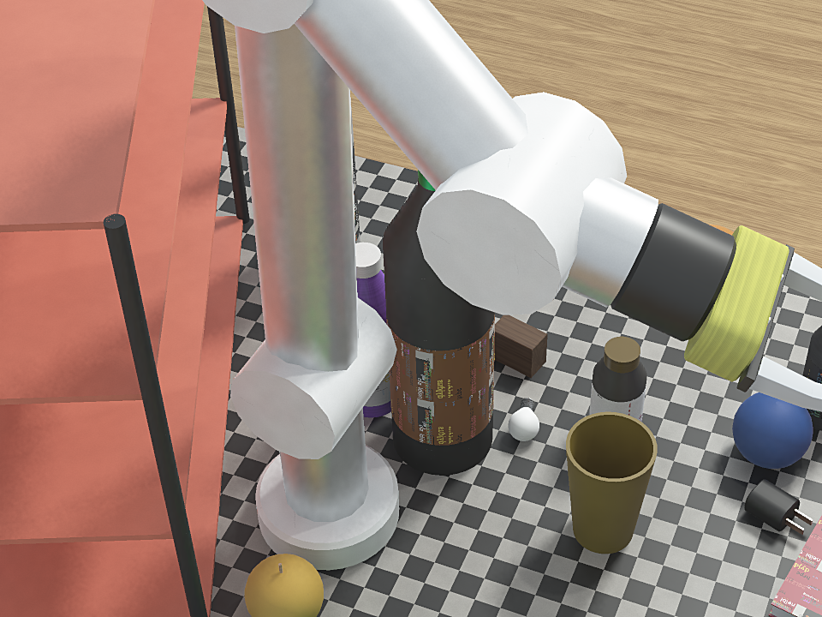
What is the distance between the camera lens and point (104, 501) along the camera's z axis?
112.4 cm

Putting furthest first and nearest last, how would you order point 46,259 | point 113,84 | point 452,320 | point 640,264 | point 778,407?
point 778,407, point 452,320, point 46,259, point 113,84, point 640,264

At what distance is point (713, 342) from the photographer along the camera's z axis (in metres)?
0.866

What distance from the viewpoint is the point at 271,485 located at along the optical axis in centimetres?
128.3

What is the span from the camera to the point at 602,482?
1.189m

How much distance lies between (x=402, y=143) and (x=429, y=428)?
1.451 feet

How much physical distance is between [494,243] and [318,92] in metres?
0.165

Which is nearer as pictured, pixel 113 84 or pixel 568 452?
pixel 113 84

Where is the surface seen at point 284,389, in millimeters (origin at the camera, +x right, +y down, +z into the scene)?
(-92, 59, 1125)

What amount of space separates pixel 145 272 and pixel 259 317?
0.397 metres

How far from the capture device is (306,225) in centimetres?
102.5

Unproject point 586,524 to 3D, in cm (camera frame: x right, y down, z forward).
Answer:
(14.1, 17.3, 124.3)

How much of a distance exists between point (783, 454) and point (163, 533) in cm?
52.1

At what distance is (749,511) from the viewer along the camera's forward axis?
128.3 centimetres

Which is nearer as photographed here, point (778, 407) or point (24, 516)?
point (24, 516)

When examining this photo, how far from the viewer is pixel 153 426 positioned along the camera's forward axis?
101.0 centimetres

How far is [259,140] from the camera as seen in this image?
3.232 feet
